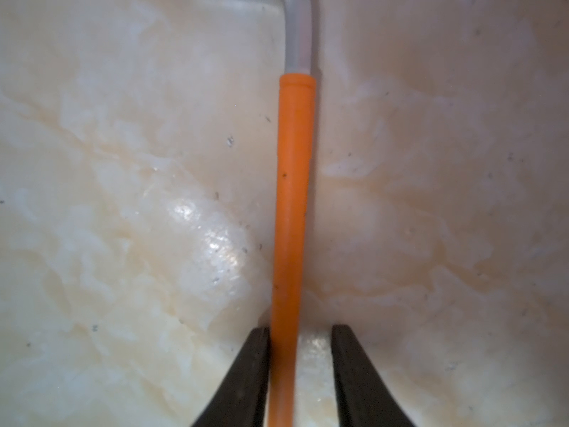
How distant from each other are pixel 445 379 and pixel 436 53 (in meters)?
0.113

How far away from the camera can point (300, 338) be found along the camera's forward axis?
95 mm

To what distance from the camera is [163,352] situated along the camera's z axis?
0.333ft

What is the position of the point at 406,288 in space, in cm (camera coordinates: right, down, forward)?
(4.6, 2.6, 8.8)

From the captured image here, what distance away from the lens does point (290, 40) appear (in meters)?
0.072

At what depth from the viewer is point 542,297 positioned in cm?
8.5

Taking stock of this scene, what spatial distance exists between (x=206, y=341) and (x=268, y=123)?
83mm

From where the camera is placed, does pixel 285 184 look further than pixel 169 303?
No

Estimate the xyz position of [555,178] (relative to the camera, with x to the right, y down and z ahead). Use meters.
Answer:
(0.093, -0.011, 0.077)

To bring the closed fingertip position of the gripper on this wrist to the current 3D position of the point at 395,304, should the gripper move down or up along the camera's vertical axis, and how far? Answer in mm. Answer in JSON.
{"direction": "up", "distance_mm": 17}

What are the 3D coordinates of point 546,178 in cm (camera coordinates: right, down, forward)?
(9.0, -1.1, 7.7)

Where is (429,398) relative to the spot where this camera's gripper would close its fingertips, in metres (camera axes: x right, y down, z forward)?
(0.055, 0.022, 0.001)

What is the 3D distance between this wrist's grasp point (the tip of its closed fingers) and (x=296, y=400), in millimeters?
24

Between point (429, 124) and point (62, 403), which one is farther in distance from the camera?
point (62, 403)

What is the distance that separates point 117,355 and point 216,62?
0.114 meters

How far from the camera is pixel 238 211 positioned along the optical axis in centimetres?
8.7

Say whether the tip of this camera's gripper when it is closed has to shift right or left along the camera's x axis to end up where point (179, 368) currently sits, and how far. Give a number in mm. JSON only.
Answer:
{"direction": "left", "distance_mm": 49}

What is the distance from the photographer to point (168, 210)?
89 mm

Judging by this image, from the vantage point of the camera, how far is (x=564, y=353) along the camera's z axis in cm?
8.9

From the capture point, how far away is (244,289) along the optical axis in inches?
3.66

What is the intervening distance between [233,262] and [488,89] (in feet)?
0.335

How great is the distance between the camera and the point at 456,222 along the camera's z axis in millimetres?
82

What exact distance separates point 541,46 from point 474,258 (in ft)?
0.218
